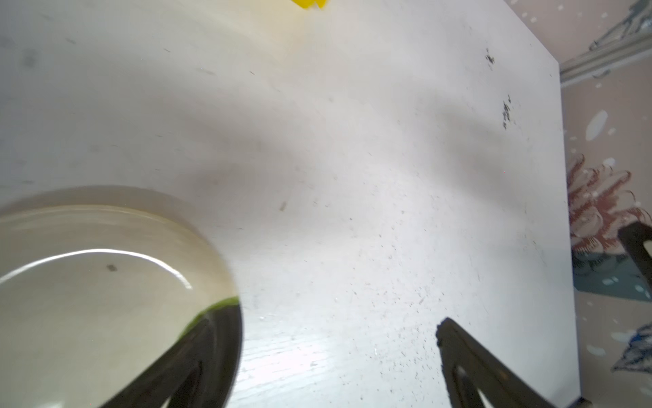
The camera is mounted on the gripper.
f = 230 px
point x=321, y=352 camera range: 19.2 centimetres
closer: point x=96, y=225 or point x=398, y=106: point x=96, y=225
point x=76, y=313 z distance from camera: 12.2 centimetres
